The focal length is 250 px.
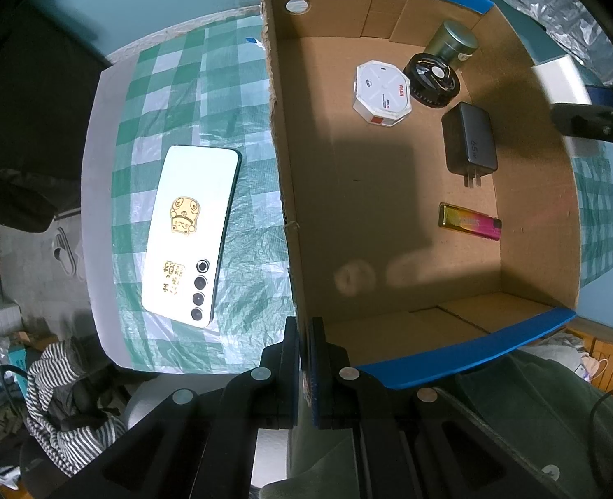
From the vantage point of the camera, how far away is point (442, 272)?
21.6cm

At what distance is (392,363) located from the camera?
120 mm

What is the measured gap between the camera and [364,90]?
7.41 inches

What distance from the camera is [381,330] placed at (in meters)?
0.179

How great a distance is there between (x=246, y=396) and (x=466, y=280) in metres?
0.236

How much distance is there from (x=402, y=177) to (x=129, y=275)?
280 millimetres

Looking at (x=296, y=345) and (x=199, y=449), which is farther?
(x=296, y=345)

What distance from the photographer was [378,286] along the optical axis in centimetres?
21.4

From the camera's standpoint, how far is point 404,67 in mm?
196

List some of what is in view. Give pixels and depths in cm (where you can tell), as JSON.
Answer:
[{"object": "box wall", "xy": [282, 153]}, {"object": "phone", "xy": [192, 232], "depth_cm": 20.7}, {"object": "charger", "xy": [469, 138], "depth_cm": 17.6}, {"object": "checked cloth", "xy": [151, 116], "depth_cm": 20.4}]

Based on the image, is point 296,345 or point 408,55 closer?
point 296,345

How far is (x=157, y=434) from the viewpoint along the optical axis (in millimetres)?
47

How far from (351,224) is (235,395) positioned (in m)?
0.170

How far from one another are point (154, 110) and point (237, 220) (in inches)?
6.34

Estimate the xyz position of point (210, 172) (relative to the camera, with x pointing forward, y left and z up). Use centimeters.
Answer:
(20.6, 8.5, 6.9)

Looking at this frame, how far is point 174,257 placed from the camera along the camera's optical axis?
20.7 cm

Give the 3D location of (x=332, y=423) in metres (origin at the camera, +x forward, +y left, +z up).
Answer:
(0.063, -0.008, -0.053)
